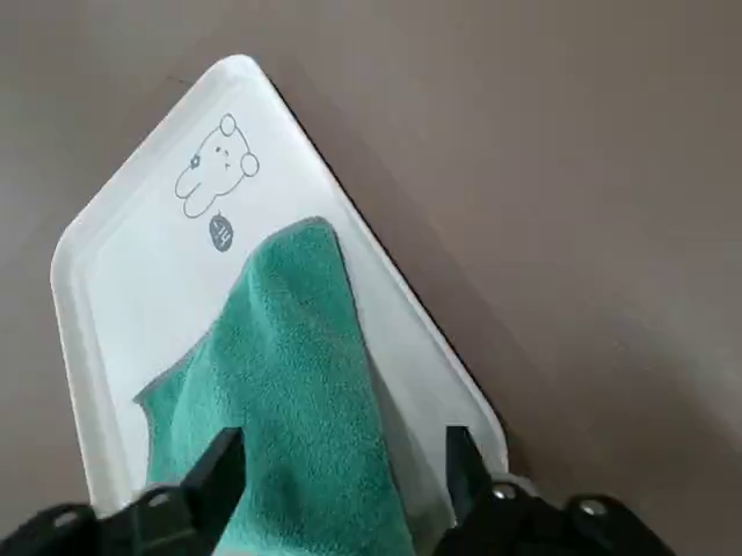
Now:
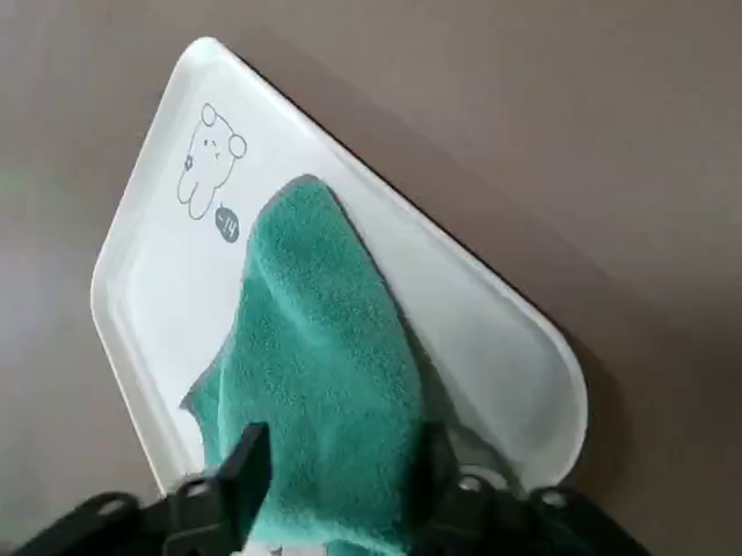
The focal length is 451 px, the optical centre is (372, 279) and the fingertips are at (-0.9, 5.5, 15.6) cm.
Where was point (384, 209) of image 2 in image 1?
[376, 270]
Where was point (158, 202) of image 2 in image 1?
[151, 187]
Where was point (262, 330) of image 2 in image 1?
[240, 345]
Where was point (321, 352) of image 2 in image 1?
[299, 382]
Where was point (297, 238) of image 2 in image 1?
[294, 271]
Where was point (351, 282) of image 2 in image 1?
[335, 328]
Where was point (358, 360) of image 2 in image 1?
[335, 399]
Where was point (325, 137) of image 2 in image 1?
[337, 188]
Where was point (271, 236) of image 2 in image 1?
[271, 262]
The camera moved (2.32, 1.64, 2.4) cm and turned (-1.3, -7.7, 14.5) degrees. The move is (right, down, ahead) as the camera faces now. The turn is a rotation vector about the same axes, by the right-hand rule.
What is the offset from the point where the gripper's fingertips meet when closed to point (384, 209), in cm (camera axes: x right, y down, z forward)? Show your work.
In image 1: (376, 270)
Lens distortion: small
Corrected for the turn = (376, 270) rotated by (1.3, 7.7, -14.5) degrees = (433, 251)
Parallax in x = 433 - 384 = 49 px
Pixels from centre = 433 - 372 = 61 px
Depth = (focal length * move right - pixels from centre * move ahead) / parallax = (451 * 2.32 - 61 * 2.4) / 49 = (1046.32 - 146.4) / 49 = 899.92 / 49 = 18.4 cm
Right of the camera = (x - centre x) * depth / focal length = (384 - 372) * 18.4 / 451 = 0.5 cm
Down from the camera = (y - centre y) * depth / focal length = (209 - 279) * 18.4 / 451 = -2.9 cm
Offset = (right, down, depth) - fingertips = (0.5, -2.9, 18.4) - (-0.9, 5.5, 15.6) = (1.4, -8.4, 2.8) cm
Between the fingers? no
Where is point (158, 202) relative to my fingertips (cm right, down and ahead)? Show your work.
In image 1: (151, 187)
Lens distortion: small
Corrected for the turn = (151, 187) rotated by (1.3, 7.7, -14.5) degrees = (205, 230)
Parallax in x = 205 - 158 = 47 px
Pixels from centre = 205 - 372 = -167 px
Depth = (focal length * move right - pixels from centre * move ahead) / parallax = (451 * 2.32 - (-167) * 2.4) / 47 = (1046.32 - (-400.8)) / 47 = 1447.12 / 47 = 30.8 cm
Right of the camera: about -14.8 cm
Down from the camera: about -5.4 cm
Offset = (right, down, depth) - fingertips = (-14.8, -5.4, 30.8) - (-0.9, 5.5, 15.6) = (-13.9, -10.9, 15.2) cm
Between the fingers? no
